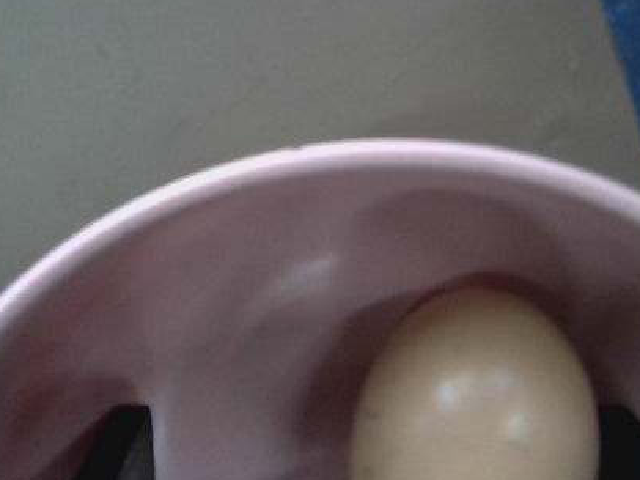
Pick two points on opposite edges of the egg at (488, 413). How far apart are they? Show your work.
True size ≈ 4.0 cm
Opposite edges: (356, 413), (595, 413)
Apparent size = 595 - 356 = 239 px
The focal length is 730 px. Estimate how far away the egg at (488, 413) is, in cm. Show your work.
Depth = focal length × true size / apparent size = 730 × 4.0 / 239 = 12.2 cm
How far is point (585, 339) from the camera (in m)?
0.14
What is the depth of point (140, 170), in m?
0.15
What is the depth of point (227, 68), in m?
0.14
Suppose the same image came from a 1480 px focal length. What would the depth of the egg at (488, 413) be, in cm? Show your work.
Depth = focal length × true size / apparent size = 1480 × 4.0 / 239 = 24.8 cm
